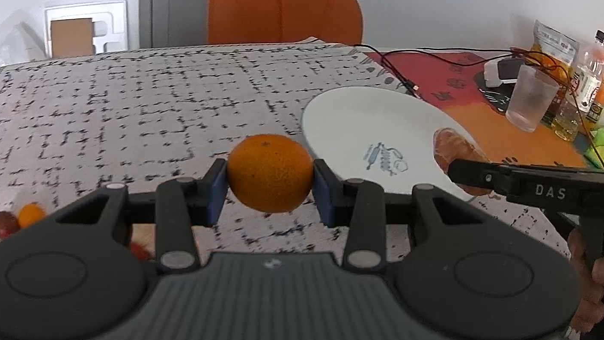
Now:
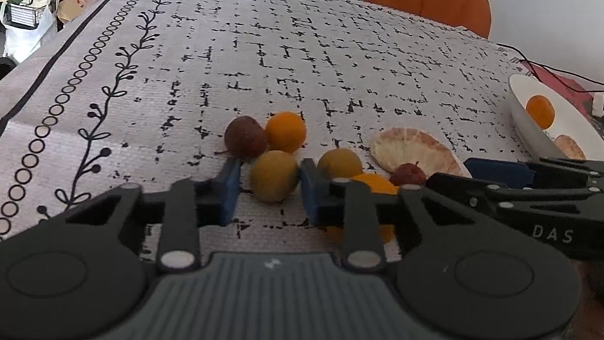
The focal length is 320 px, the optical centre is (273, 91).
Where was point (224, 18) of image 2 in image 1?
[31, 112]
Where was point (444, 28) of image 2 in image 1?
[277, 49]
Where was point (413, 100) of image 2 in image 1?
[175, 159]
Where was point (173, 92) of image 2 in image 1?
out of view
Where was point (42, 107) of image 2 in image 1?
out of view
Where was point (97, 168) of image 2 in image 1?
out of view
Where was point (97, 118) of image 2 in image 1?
out of view
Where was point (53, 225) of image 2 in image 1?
on the gripper
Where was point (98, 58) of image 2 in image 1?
out of view
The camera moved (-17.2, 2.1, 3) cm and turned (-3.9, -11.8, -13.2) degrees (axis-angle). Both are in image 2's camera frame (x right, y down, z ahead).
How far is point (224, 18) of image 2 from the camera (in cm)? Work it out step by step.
Same point in image 1: (31, 112)
Lens distortion: too large to triangulate
Depth ~ 33.0 cm
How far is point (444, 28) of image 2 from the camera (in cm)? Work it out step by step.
Same point in image 1: (277, 49)
Lens distortion: too large to triangulate
Depth ~ 52.0 cm
